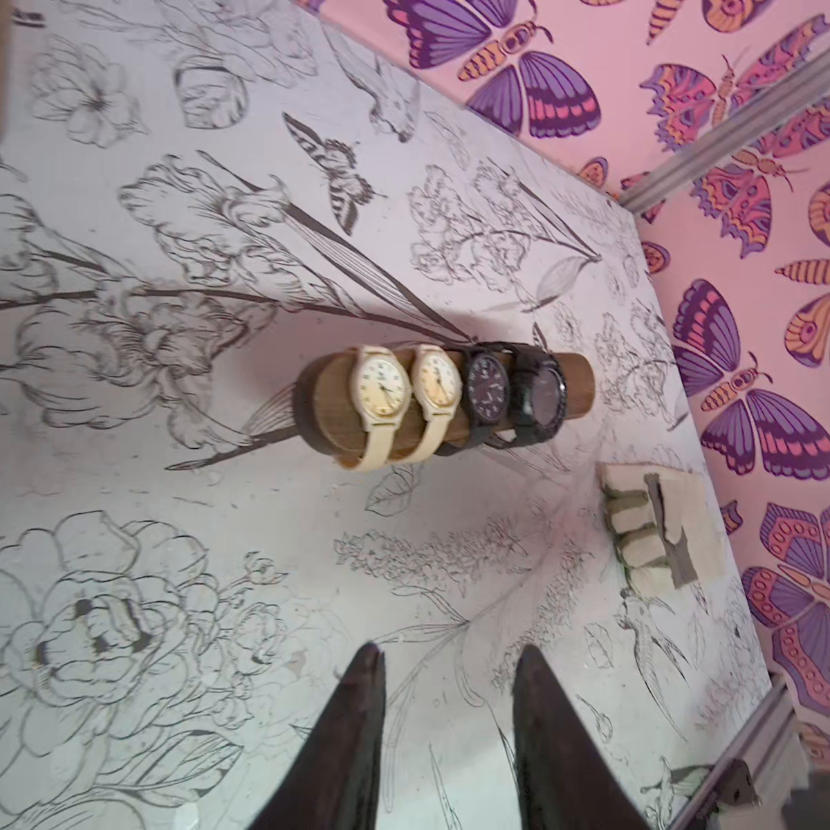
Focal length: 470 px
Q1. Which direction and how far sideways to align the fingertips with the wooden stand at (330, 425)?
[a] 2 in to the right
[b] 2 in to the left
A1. b

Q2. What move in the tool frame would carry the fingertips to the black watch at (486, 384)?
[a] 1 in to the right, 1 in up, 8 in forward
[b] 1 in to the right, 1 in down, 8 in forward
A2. b

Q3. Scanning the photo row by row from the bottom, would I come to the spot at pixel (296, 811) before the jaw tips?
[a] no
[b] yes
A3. b

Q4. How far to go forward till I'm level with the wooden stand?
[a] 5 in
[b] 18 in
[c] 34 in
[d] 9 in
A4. a

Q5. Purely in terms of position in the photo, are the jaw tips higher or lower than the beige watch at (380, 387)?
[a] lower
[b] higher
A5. a

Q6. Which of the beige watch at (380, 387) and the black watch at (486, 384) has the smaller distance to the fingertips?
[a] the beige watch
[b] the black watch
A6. a

